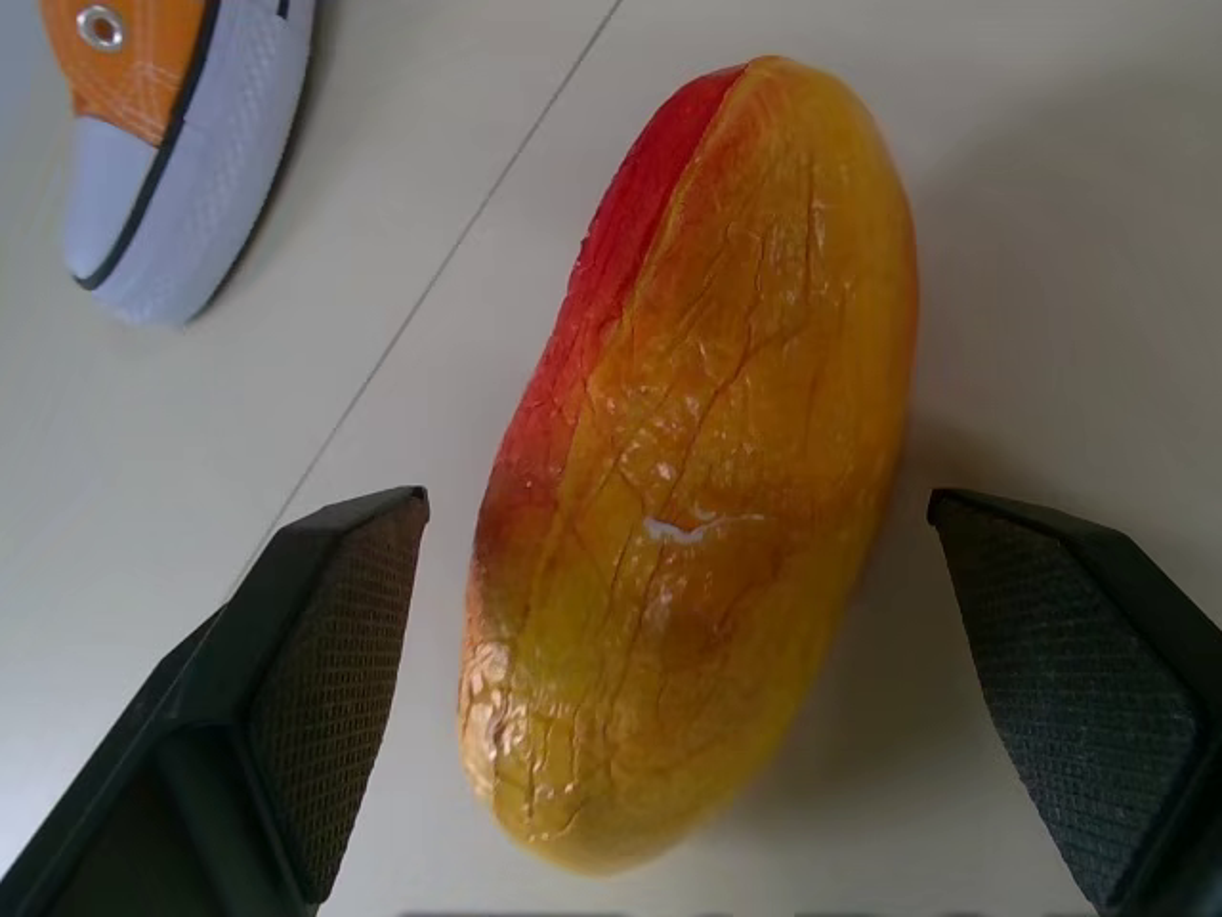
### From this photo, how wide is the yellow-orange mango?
4.5cm

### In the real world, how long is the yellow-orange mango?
9.9cm

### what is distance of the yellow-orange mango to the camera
8.0cm

